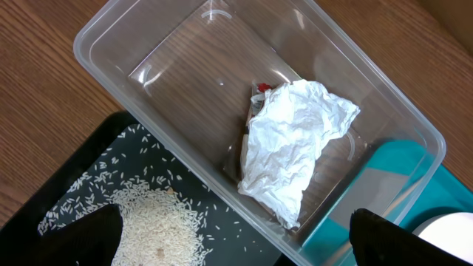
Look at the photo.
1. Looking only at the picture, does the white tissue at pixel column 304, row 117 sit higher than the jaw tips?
yep
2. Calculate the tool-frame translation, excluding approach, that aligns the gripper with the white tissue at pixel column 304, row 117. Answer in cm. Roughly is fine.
8 cm right, then 3 cm down
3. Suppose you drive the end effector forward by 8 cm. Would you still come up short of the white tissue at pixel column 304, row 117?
yep
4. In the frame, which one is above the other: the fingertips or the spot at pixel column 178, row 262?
the fingertips
